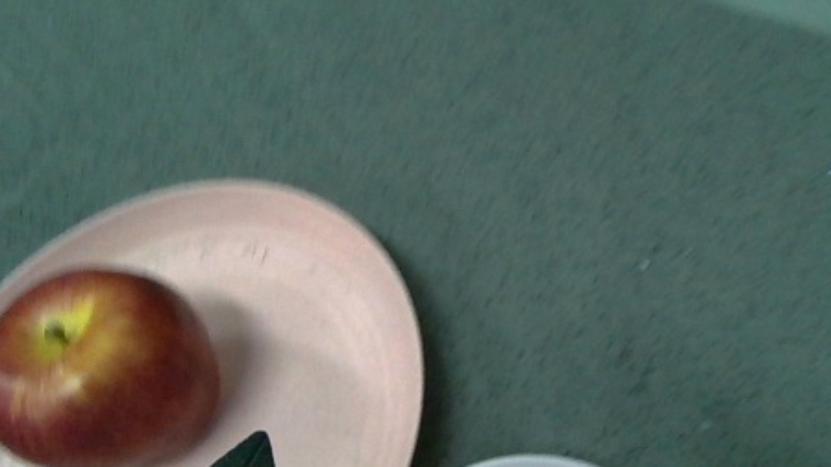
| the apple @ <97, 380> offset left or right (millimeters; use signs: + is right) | -159 |
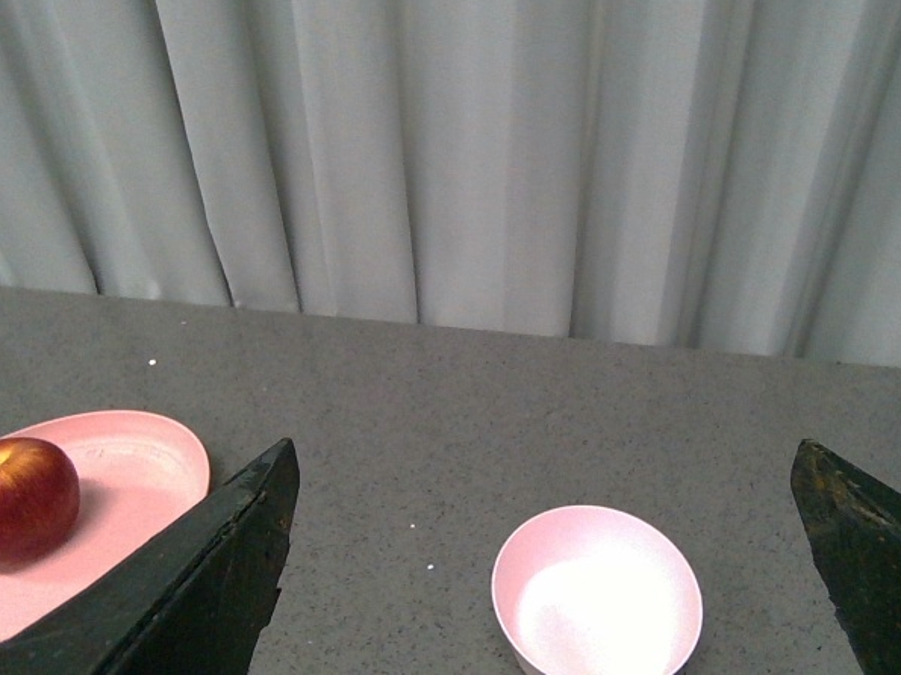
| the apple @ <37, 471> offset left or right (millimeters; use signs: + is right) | -314 |
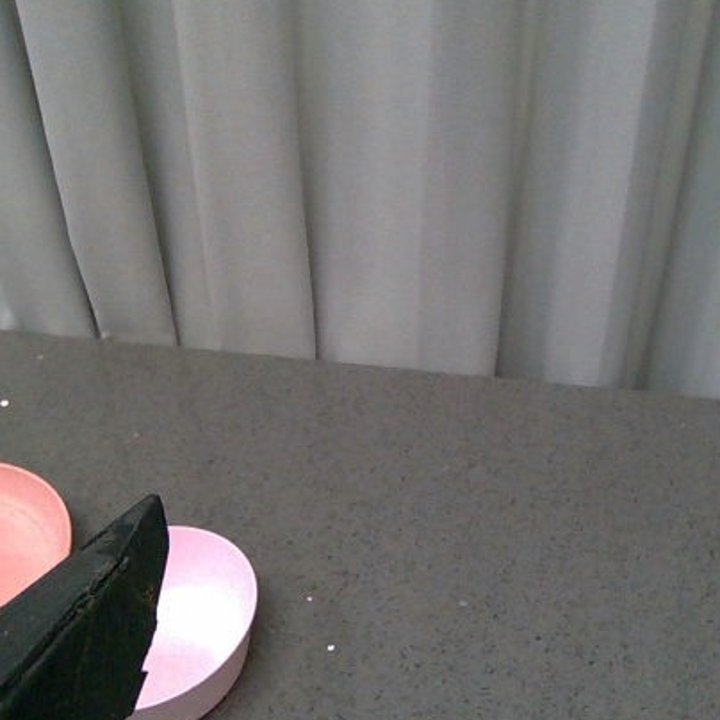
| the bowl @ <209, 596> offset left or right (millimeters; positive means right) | -117 |
